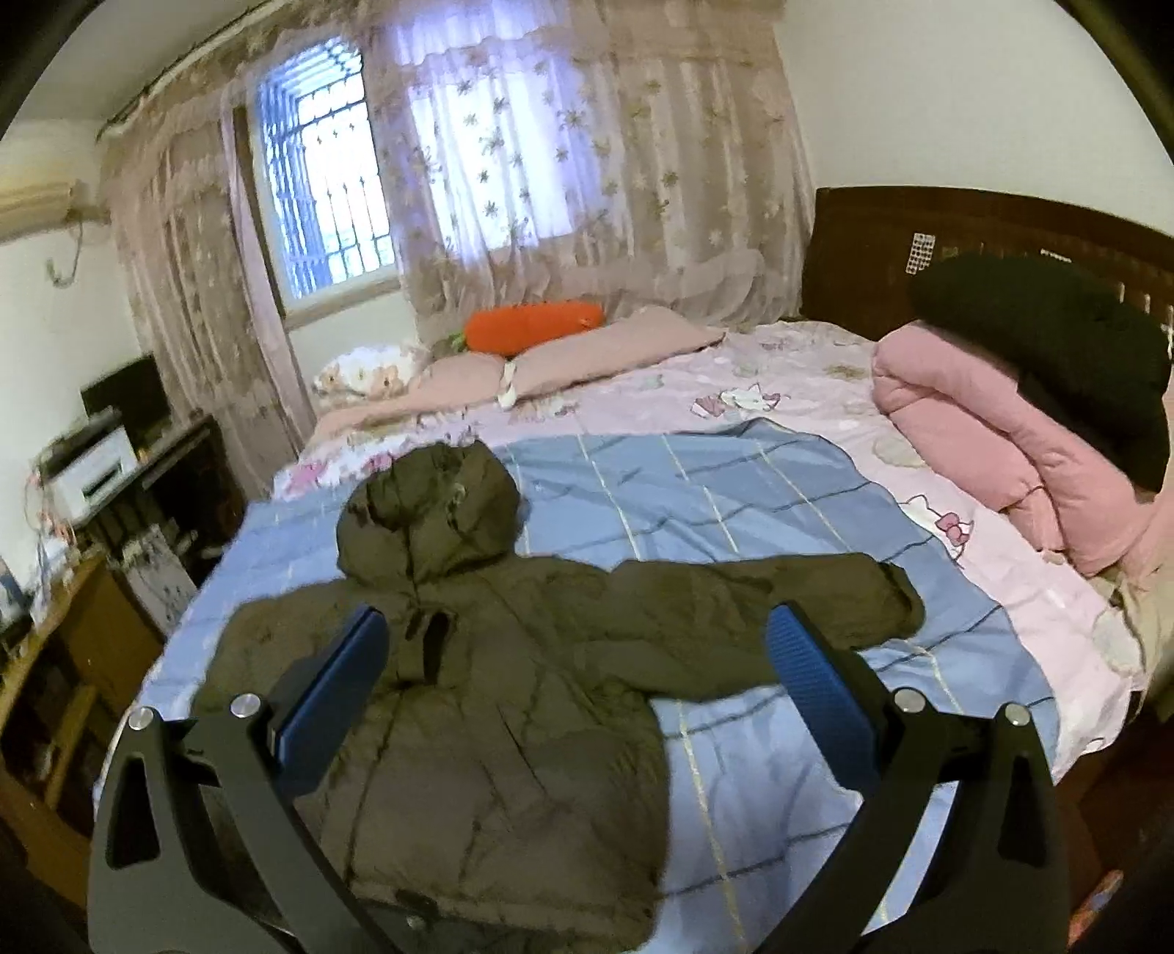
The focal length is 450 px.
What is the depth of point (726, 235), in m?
1.489
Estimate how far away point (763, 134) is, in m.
1.275
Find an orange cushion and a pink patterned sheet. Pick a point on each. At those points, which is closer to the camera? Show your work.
Orange cushion: pixel (536, 323), depth ≈ 149.9 cm
Pink patterned sheet: pixel (734, 375), depth ≈ 114.1 cm
Comparison: 114.1 < 149.9
Answer: pink patterned sheet
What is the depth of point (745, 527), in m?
0.616
